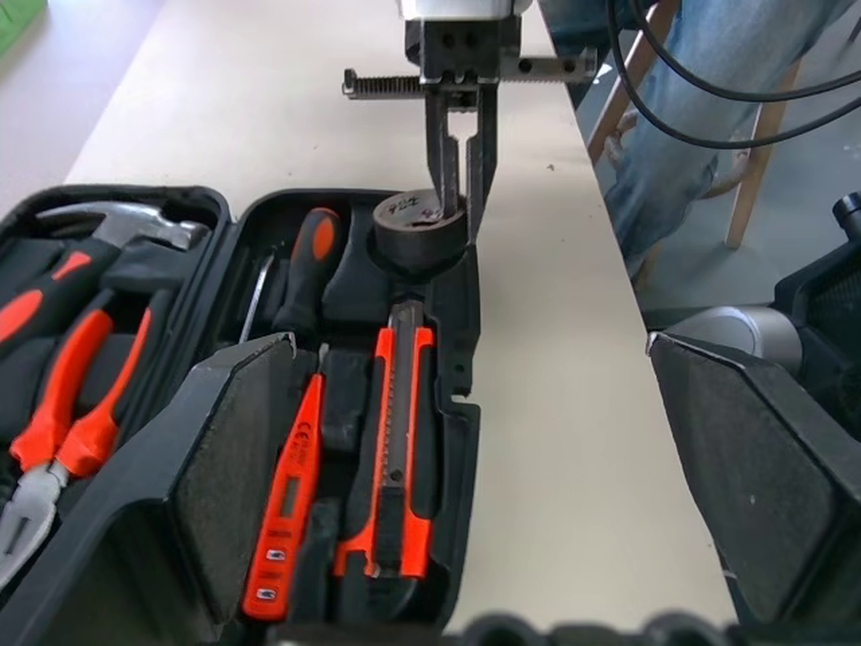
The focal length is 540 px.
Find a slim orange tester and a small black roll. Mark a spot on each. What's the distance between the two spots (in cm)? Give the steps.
Slim orange tester: at (284, 498), depth ≈ 21.7 cm
Small black roll: at (416, 229), depth ≈ 27.2 cm
Offset in the image plane ≈ 13.0 cm
Depth offset = 27.2 − 21.7 = 5.5 cm
Total distance = √(offset in the image plane² + depth offset²) = √(13.0² + 5.5²) = 14.1 cm
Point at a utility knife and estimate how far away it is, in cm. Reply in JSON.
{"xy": [397, 443], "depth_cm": 23.1}
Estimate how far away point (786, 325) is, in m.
0.42
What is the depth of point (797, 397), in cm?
6.9
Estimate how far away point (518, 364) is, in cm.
27.1
